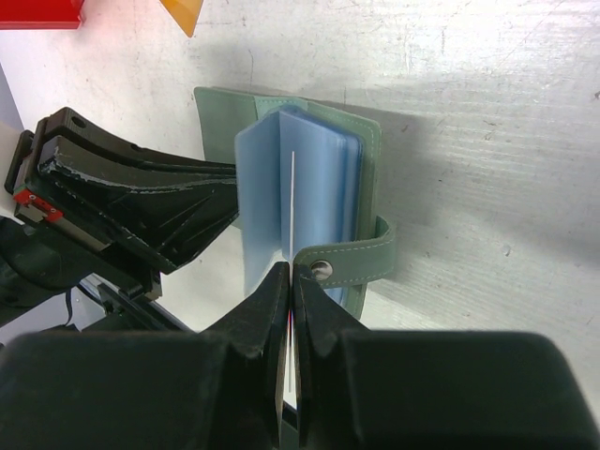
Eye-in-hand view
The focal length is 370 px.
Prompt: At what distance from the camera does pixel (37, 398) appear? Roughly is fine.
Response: That's 3 cm.

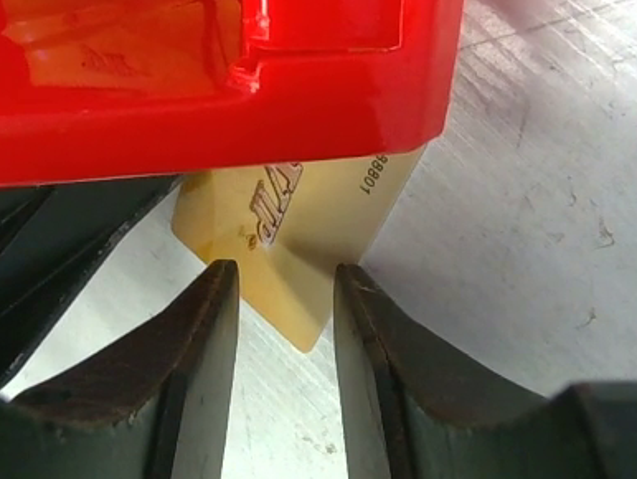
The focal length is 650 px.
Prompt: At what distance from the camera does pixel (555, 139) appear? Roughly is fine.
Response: That's 11 cm.

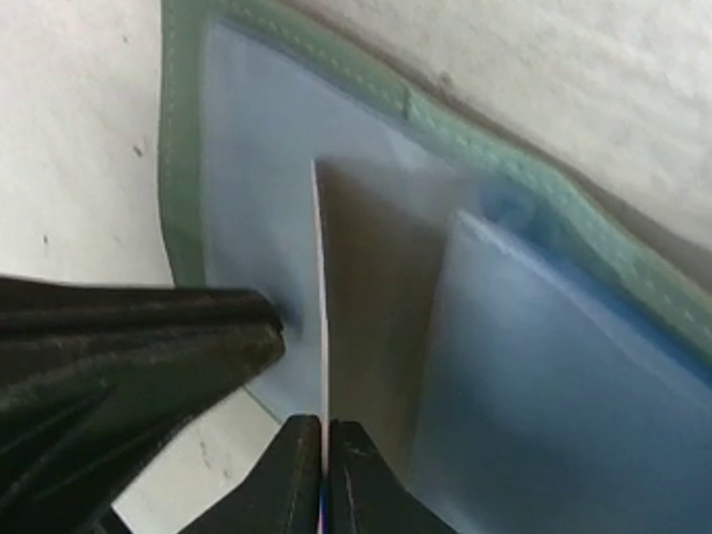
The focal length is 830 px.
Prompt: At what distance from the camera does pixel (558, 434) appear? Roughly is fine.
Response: That's 12 cm.

